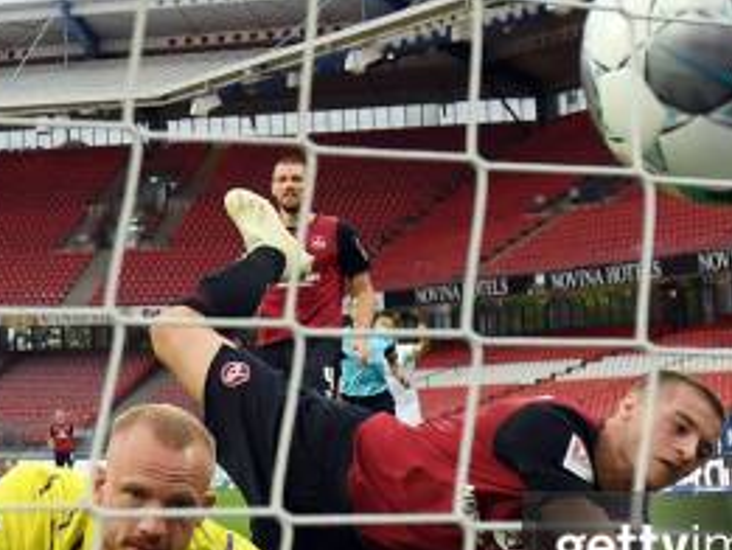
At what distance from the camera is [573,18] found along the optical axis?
25.2 m

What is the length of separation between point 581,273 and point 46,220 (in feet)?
42.5

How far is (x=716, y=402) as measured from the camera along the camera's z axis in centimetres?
371

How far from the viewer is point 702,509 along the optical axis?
6939mm

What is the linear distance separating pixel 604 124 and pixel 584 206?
23410 mm

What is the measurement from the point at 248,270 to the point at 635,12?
5.46 ft

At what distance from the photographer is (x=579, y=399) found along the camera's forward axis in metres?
18.3

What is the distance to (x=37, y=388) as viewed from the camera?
30.5 metres

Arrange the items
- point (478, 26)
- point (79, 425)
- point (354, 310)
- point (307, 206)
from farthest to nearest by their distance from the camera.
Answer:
point (79, 425) → point (354, 310) → point (307, 206) → point (478, 26)

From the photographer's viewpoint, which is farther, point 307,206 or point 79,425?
point 79,425

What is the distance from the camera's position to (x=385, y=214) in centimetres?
3075

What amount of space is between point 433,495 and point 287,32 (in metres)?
25.2

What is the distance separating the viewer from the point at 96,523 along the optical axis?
2820mm

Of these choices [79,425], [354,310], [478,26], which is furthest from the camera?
[79,425]

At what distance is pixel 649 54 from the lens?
3.73m

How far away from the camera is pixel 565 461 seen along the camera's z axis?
12.6 feet

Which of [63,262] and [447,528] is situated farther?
[63,262]

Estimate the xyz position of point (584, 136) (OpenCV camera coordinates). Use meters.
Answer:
(3.68, -2.33, 27.65)

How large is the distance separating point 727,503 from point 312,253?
217 centimetres

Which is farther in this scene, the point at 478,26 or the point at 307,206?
the point at 307,206

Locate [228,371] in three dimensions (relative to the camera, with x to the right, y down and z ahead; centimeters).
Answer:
(-38, 27, 452)

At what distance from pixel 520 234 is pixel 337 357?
2164 cm

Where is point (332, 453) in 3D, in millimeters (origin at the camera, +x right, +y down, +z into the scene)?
(-88, 464, 4225)
